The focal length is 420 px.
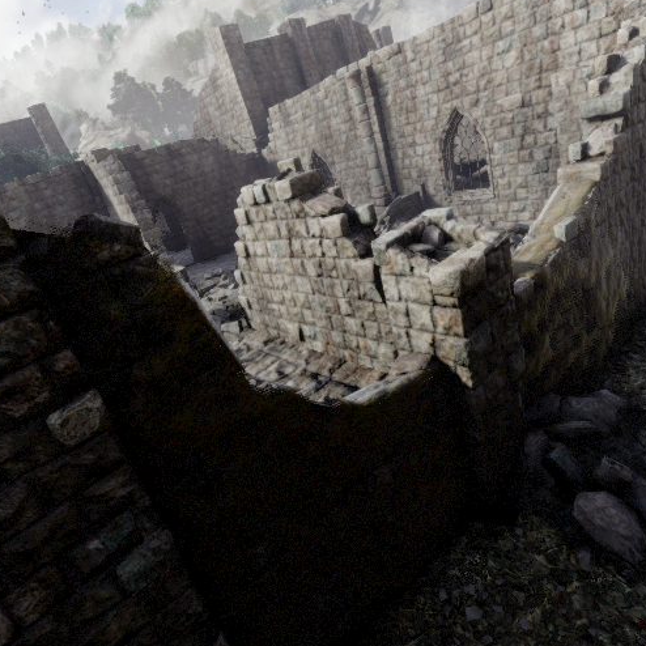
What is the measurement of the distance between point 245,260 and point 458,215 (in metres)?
9.83

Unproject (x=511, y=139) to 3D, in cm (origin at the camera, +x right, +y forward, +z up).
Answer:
(614, 1377, 607)

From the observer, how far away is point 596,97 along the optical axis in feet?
30.8

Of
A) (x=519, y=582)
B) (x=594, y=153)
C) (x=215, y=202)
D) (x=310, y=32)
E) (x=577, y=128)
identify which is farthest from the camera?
(x=310, y=32)

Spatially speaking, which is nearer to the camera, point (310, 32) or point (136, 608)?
point (136, 608)

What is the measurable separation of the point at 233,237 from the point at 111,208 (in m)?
7.39

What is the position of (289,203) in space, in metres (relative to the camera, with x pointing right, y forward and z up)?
(-0.67, 8.03, 2.36)

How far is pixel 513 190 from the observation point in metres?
14.5

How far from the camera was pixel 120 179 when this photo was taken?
16.7 meters

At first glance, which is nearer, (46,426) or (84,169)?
(46,426)

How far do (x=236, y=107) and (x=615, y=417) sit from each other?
24501 mm

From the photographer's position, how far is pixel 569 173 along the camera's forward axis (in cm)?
913

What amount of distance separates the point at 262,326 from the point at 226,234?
14655 millimetres

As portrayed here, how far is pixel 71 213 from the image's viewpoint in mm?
19388

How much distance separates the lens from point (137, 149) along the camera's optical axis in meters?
21.1

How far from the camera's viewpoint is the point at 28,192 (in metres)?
18.2

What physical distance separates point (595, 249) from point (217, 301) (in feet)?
34.0

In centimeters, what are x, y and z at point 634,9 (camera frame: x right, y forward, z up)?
(747, 1012, 758)

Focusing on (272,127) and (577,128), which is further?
(272,127)

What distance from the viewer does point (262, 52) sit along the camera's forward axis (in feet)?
79.5

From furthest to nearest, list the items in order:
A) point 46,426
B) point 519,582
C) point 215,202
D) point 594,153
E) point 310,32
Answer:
1. point 310,32
2. point 215,202
3. point 594,153
4. point 519,582
5. point 46,426

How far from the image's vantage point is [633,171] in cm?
982

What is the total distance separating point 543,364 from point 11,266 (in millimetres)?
8576
